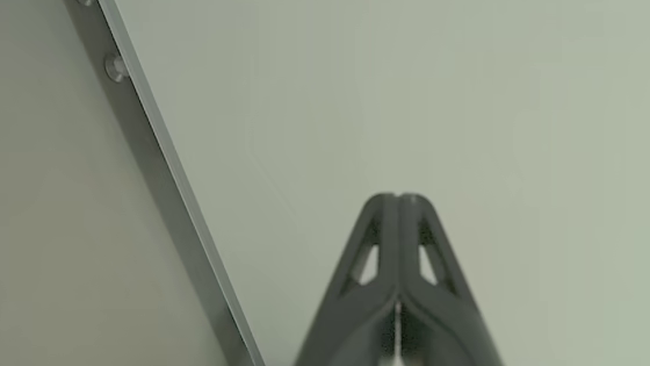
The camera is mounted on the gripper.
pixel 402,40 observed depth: 58.7 centimeters
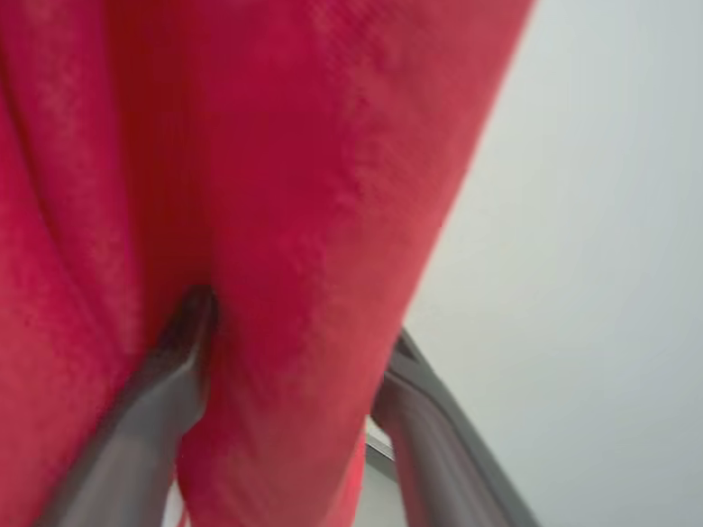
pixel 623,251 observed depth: 47.3 centimeters
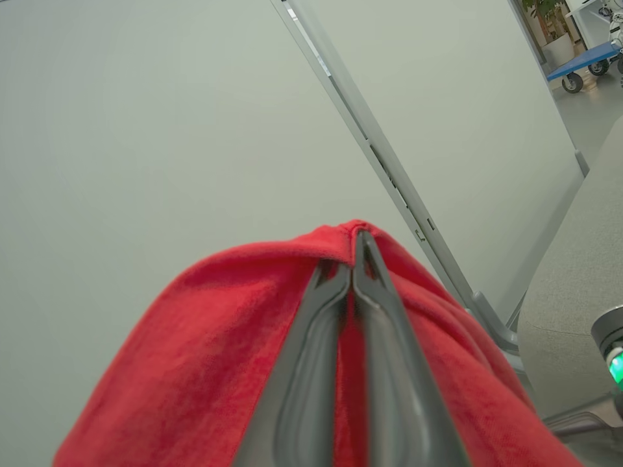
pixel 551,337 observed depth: 47.9 centimeters
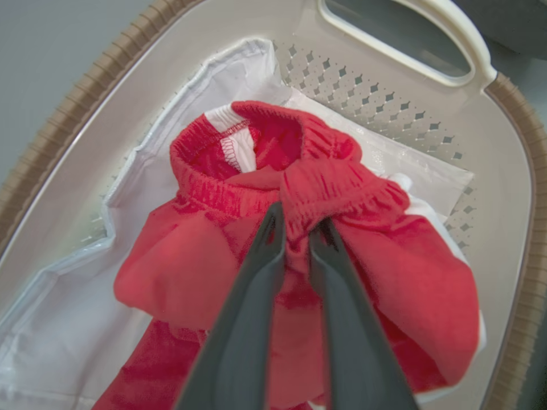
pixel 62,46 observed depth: 28.6 centimeters
